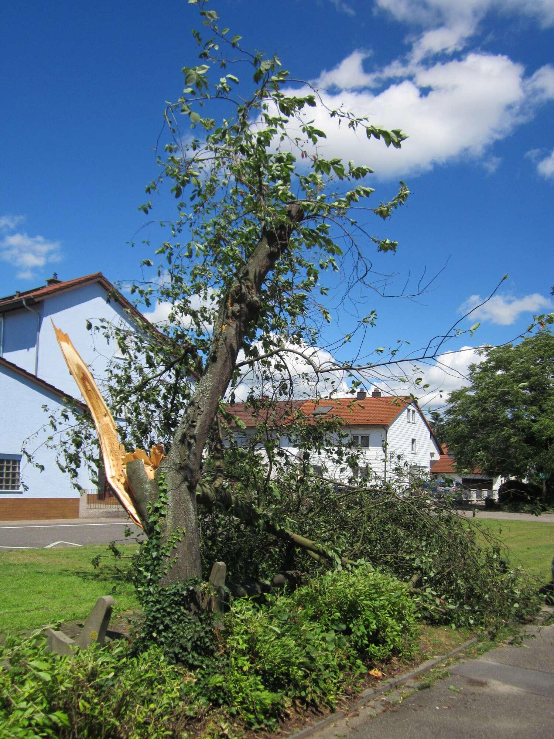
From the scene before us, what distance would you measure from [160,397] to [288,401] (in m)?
1.68

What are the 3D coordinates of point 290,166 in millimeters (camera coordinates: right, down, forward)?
(142, -2078, 6188)

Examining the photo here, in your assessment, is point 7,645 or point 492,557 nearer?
point 7,645

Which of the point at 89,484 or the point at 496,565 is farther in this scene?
the point at 89,484

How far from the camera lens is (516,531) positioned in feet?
74.8

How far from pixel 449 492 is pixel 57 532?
47.6ft

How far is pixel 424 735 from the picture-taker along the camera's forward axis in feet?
14.8

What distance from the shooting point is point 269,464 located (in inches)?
286

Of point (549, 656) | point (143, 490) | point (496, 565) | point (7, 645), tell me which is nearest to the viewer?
point (7, 645)

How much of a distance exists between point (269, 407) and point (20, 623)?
3.72 metres

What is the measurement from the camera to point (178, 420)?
26.3ft

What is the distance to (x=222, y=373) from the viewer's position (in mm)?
5855

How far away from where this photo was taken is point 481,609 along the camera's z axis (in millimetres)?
7543

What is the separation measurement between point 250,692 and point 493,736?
1.88m

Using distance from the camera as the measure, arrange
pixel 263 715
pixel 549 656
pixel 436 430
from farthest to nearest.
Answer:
pixel 436 430
pixel 549 656
pixel 263 715

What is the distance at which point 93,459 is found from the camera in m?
7.92

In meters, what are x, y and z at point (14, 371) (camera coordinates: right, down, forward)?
(-10.07, 0.08, 23.22)

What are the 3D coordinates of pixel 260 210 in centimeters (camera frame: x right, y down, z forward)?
(-17, -166, 629)

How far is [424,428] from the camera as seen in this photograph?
47.9 metres

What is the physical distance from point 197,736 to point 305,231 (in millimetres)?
4493

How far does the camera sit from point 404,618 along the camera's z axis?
6.23 metres

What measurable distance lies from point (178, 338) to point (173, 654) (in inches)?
169

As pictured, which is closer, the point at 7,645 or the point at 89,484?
the point at 7,645
